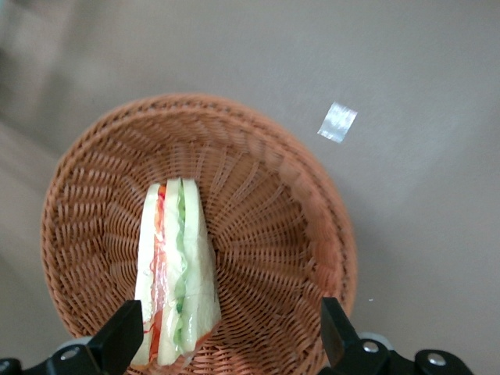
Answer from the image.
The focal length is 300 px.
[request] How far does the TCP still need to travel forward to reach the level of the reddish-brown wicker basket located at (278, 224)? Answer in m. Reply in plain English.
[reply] Close to 0.130 meters.
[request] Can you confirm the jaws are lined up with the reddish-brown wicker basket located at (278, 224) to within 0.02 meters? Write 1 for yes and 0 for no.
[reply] 0
